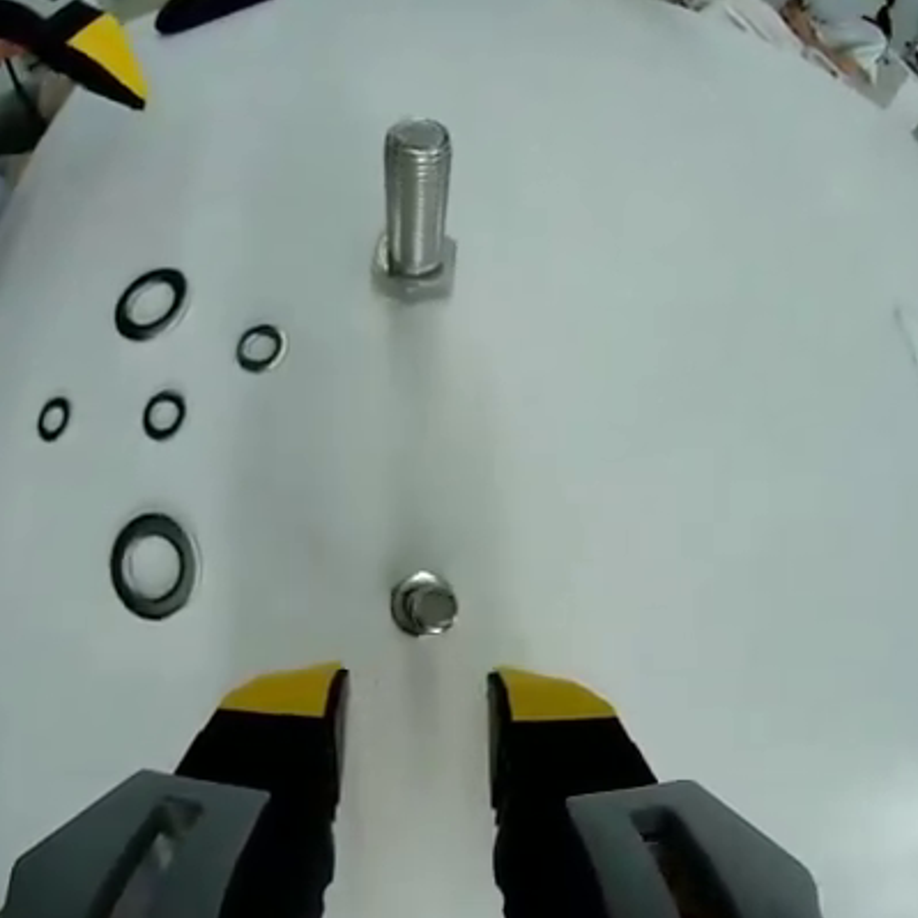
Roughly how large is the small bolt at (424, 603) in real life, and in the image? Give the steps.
Physical size ≈ 2.0 cm
Edge pixels: (424, 571), (424, 636)
Size in pixels = 636 − 571 = 65 px
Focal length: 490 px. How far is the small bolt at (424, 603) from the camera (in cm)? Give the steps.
Distance = focal length × physical size ÷ size in pixels = 490 × 2.0 ÷ 65 = 15.1 cm
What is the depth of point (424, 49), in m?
0.23
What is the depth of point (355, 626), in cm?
14.1
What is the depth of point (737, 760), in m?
0.12
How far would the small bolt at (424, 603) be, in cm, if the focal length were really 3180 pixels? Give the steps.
Distance = focal length × physical size ÷ size in pixels = 3180 × 2.0 ÷ 65 = 97.8 cm
